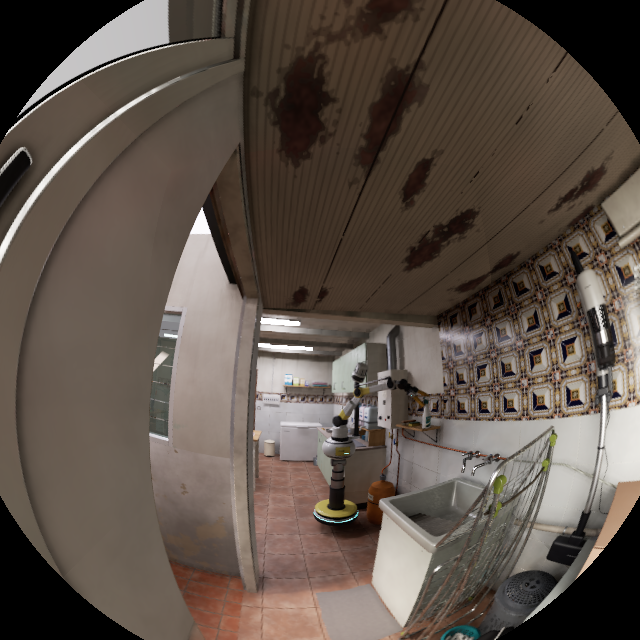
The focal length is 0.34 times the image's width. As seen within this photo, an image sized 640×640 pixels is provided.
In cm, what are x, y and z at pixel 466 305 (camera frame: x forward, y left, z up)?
(140.9, -110.8, 11.0)

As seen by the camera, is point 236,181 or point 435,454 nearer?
point 236,181

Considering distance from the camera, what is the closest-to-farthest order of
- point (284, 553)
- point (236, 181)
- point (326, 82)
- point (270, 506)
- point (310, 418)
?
1. point (326, 82)
2. point (236, 181)
3. point (284, 553)
4. point (270, 506)
5. point (310, 418)

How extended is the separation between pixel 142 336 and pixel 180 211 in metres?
0.179

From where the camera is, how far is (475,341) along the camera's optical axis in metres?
1.289

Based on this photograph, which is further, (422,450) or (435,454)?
(422,450)

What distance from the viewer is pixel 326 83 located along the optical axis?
0.921ft

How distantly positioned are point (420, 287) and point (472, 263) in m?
0.372

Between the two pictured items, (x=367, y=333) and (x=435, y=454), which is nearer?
(x=435, y=454)

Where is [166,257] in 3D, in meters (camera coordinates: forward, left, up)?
(0.233, 0.203, 0.082)

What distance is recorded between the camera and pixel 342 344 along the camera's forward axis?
13.392ft

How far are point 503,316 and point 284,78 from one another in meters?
1.547

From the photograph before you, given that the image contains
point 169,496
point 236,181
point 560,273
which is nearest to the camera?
point 236,181

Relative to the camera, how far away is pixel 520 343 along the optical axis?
900mm

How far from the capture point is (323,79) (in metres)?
0.271

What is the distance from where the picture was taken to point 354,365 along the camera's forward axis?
3031 millimetres

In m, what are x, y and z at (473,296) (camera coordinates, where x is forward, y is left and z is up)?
(1.336, -1.125, 0.172)

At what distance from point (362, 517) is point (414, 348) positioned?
2.072 metres

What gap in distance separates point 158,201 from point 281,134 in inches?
16.34

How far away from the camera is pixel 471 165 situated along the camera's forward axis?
1.453 feet

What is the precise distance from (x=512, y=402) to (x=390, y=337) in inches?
62.05

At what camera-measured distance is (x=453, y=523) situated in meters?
0.644

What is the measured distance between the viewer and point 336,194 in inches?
24.69
